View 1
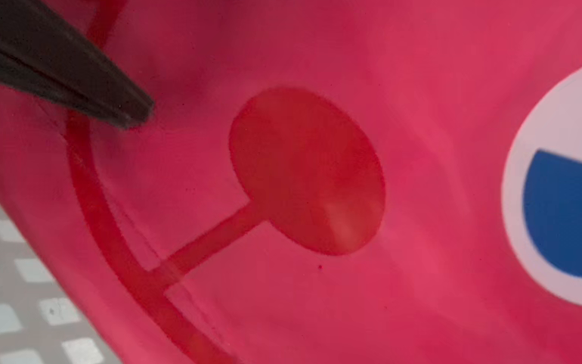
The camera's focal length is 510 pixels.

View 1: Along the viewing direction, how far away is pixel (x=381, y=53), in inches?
About 4.4 inches.

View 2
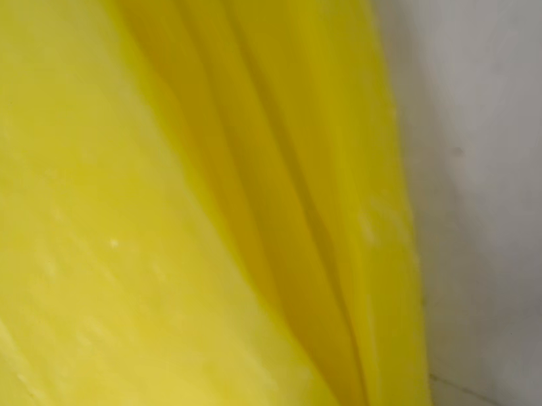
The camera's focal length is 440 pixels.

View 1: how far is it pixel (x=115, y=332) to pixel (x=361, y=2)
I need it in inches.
About 3.5 inches.

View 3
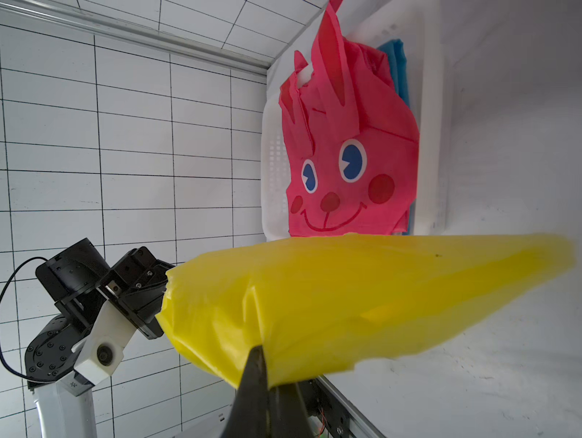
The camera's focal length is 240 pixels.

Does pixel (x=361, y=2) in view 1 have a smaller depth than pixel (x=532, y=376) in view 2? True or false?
False.

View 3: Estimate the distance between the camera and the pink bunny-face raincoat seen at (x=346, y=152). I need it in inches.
About 14.0 inches.

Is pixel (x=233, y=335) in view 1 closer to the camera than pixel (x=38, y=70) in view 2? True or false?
False.

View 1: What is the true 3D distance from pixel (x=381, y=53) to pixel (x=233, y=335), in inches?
About 2.6 inches.

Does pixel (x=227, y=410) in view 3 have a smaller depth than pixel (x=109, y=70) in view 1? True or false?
False.

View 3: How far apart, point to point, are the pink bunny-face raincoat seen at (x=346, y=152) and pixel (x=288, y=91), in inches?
About 6.3 inches.

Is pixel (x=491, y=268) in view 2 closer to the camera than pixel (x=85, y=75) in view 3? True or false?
True.

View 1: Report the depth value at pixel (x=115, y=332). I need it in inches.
About 4.9 inches.

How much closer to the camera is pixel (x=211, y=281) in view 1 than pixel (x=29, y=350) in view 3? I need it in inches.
5.8 inches.

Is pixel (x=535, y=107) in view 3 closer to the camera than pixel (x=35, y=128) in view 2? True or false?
False.

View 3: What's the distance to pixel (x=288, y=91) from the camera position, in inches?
About 16.8 inches.

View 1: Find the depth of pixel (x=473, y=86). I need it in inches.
About 4.0 inches.

